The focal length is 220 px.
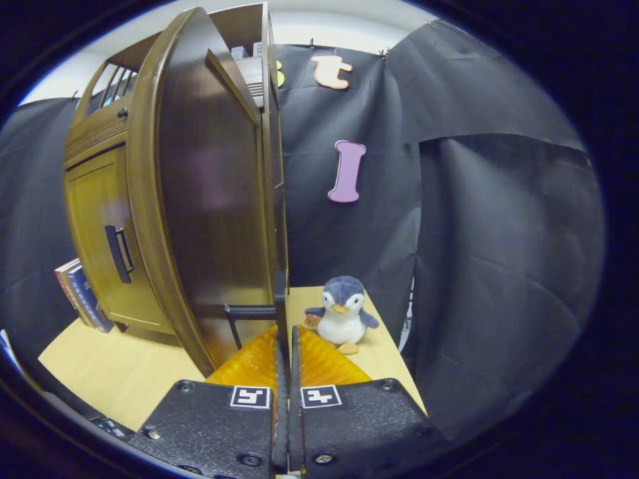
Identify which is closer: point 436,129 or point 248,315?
point 248,315

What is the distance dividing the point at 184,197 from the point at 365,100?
3.415ft

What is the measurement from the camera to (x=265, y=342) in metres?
0.111

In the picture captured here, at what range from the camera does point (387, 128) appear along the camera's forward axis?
2.756 feet

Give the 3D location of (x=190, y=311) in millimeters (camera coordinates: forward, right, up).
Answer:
(91, -66, -43)

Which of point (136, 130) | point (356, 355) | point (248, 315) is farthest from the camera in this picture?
point (356, 355)

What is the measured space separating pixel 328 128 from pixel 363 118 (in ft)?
0.593

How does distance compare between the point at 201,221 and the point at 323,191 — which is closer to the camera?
the point at 201,221

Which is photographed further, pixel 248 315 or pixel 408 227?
pixel 408 227

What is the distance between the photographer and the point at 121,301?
1.157 ft

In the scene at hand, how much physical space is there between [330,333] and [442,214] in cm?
63.3

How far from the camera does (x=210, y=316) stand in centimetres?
11.4

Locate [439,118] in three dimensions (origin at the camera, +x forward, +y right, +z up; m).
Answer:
(0.562, 0.464, 0.494)

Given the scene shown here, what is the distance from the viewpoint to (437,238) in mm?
770

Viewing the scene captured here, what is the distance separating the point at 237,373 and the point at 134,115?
144mm

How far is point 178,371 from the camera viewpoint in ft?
1.156

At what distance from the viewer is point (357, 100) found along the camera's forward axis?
0.777 m

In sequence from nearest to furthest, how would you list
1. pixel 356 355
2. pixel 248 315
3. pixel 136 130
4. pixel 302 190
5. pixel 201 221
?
pixel 136 130, pixel 201 221, pixel 248 315, pixel 356 355, pixel 302 190

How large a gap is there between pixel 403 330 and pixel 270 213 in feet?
3.775

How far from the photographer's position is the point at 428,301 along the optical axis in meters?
0.808

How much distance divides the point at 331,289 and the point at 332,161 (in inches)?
24.75

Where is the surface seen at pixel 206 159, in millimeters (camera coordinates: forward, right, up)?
(117, -73, 61)

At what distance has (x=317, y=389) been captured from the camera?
0.063m
